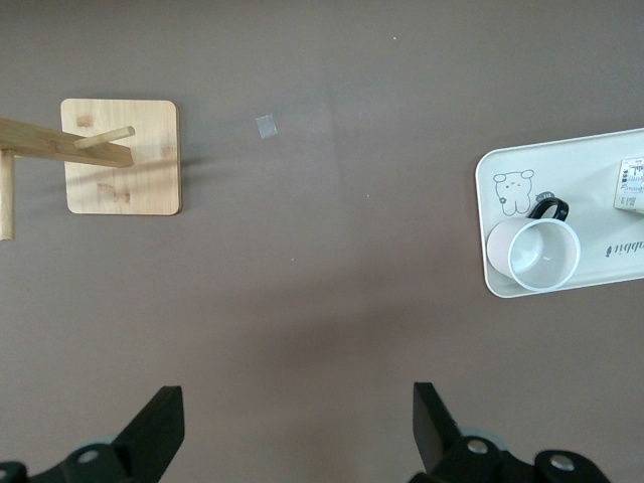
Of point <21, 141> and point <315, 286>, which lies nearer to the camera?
Point <21, 141>
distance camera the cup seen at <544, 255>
57.9 cm
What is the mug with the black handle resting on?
A white tray
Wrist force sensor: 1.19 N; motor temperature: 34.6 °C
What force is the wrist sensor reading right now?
1.19 N
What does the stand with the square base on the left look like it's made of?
Light-coloured wood
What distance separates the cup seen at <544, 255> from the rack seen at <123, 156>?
62.0 cm
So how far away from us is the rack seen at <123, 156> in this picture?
52.6 cm
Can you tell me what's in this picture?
A white mug with a black handle sits on a white tray with a bear drawing, with a wooden stand on the left and two black gripper fingers at the bottom of a grey-brown surface.
